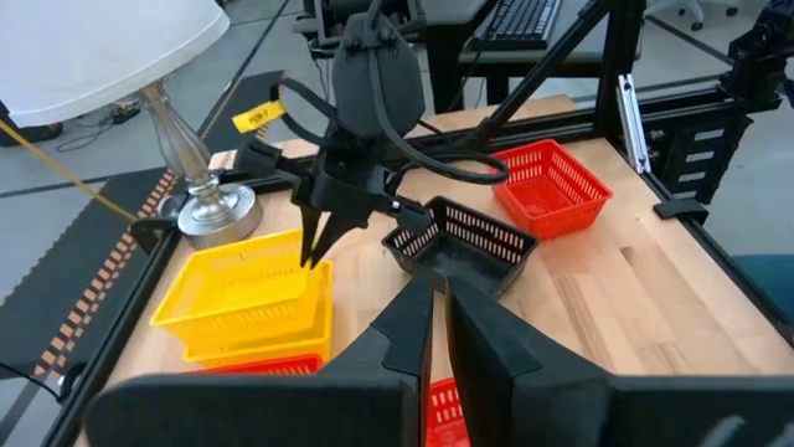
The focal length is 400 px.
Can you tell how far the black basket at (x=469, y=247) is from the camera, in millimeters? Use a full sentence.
In this image, the depth of the black basket at (x=469, y=247) is roughly 532mm.
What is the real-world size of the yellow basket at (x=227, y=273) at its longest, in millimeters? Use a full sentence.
The object referred to as the yellow basket at (x=227, y=273) is roughly 176mm long.
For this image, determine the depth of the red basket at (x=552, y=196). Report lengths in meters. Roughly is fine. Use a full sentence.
The range from the camera to the red basket at (x=552, y=196) is 0.58m.
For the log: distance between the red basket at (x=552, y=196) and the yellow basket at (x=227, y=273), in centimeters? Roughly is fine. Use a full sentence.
As the crow flies, the red basket at (x=552, y=196) to the yellow basket at (x=227, y=273) is 45cm.
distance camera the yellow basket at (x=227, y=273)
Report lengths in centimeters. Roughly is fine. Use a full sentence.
In camera coordinates, the yellow basket at (x=227, y=273) has a depth of 48cm.
